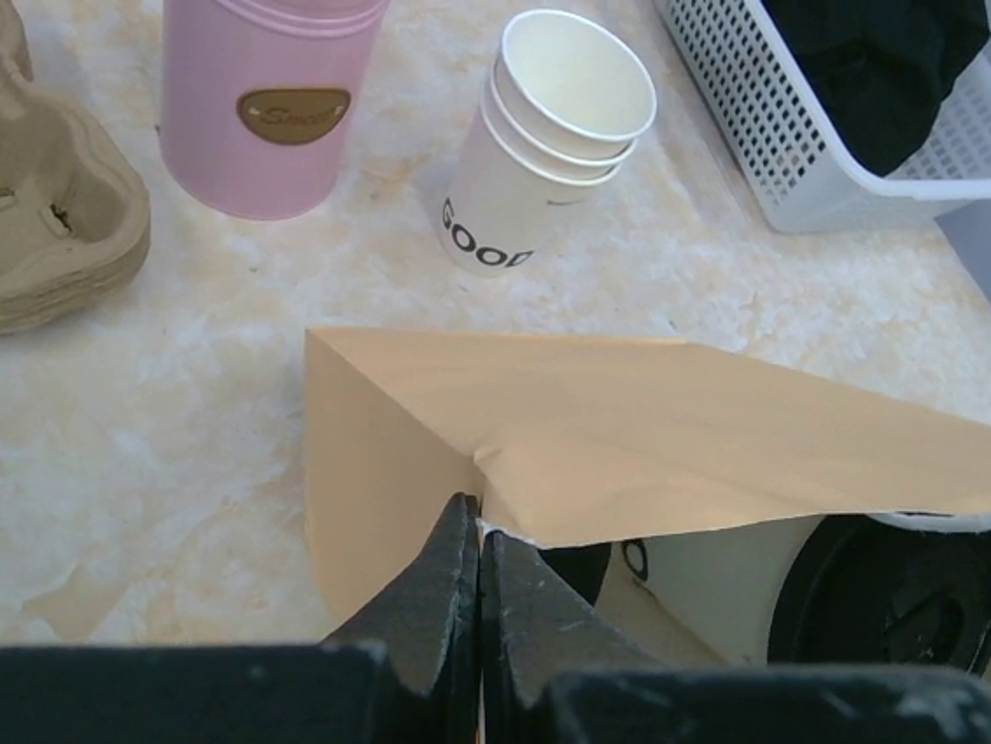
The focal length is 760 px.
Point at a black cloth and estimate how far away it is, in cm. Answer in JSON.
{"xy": [885, 51], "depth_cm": 60.9}
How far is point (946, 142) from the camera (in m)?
0.688
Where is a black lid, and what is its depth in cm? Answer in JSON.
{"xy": [893, 594], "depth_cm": 22.0}
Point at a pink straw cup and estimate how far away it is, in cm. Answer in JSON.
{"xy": [265, 56], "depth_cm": 34.6}
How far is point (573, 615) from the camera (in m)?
0.089
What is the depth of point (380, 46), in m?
0.548
